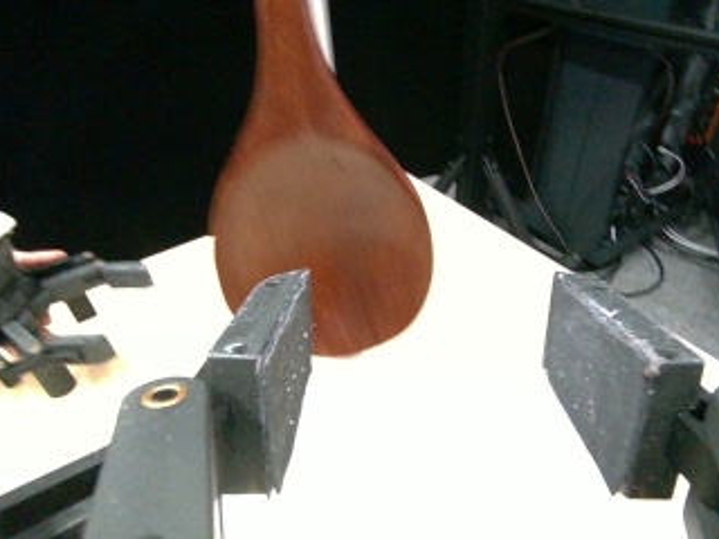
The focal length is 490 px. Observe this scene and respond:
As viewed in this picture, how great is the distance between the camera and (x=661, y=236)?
159.2 centimetres

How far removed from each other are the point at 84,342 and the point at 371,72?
1102 mm

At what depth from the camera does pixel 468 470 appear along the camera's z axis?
14.51 inches

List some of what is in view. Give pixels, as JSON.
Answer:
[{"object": "blurred spoon", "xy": [320, 225]}]

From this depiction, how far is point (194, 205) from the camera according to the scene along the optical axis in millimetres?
1114

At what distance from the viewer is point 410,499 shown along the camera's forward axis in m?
0.355

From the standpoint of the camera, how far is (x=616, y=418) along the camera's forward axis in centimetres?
7.1

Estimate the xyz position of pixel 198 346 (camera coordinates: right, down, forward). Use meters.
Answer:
(-0.157, 0.076, 0.486)

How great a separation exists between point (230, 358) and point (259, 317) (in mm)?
13

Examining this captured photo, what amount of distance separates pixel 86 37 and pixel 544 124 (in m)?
1.107

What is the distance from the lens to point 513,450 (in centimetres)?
37.9

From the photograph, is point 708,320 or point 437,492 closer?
point 437,492

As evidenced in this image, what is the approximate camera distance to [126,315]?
1.734 feet

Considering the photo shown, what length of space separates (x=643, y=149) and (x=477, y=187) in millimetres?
482

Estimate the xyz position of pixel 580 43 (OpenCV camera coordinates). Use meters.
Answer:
(0.542, -0.553, 1.165)

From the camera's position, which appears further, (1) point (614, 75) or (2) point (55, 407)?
(1) point (614, 75)

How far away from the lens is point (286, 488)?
369 millimetres

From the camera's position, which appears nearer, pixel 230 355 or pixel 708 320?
pixel 230 355
